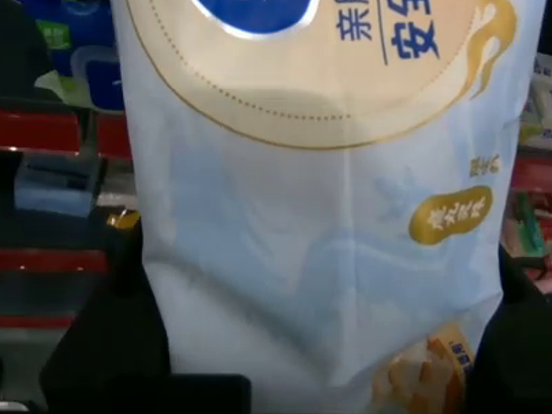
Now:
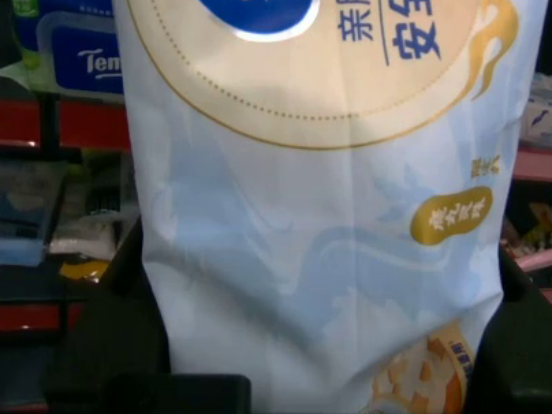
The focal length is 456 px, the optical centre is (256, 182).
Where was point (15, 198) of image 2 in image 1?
hidden
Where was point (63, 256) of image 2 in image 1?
[110, 208]
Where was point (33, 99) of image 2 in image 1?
[71, 113]
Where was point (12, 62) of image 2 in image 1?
[48, 70]
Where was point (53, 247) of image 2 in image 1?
[101, 200]
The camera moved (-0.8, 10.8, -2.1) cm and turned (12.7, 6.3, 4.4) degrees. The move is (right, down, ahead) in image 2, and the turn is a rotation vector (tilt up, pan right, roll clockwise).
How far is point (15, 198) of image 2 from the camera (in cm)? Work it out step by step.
In image 1: hidden, so can't triangulate
Depth ≈ 71.1 cm
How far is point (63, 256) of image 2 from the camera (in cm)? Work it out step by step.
In image 1: (110, 208)
Lens distortion: small
Without the rotation = (110, 208) rotated by (-12.7, -6.3, -4.4) degrees = (51, 330)
Parallax in y = 330 − 256 = 74 px
Pixels from centre = 330 − 182 = 148 px
Depth = (focal length × move down − pixels from centre × move ahead) / parallax = (456 × 10.8 − 148 × (-2.1)) / 74 = (4924.8 − (-310.8)) / 74 = 5235.6 / 74 = 70.8 cm
